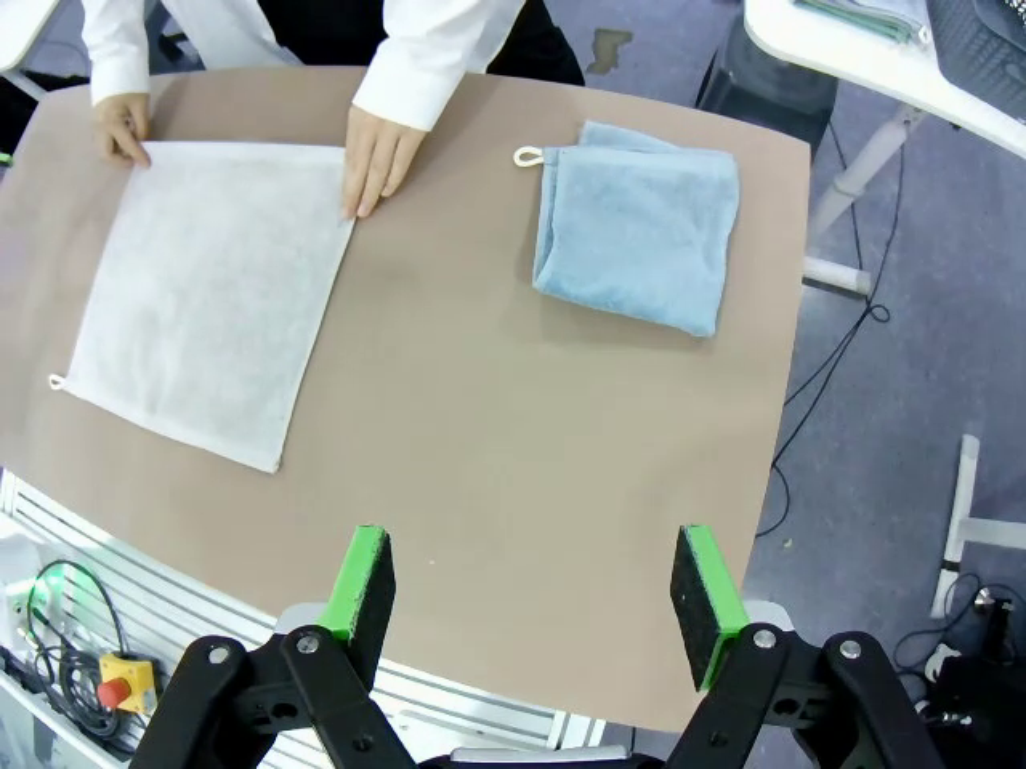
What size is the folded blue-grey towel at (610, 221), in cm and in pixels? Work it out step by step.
Physical span ≈ 17.6 cm
Endpoints: (539, 207), (728, 245)
Apparent span = √((728 − 539)² + (245 − 207)²) = 193 px
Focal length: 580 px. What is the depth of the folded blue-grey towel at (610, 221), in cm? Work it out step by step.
Distance from the camera = focal length × physical span / apparent span = 580 × 17.6 / 193 = 52.9 cm
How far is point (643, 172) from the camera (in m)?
0.501
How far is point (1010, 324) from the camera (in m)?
1.277
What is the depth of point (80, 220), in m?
0.609
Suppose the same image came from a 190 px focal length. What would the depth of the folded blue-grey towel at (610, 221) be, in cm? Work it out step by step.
Distance from the camera = focal length × physical span / apparent span = 190 × 17.6 / 193 = 17.3 cm
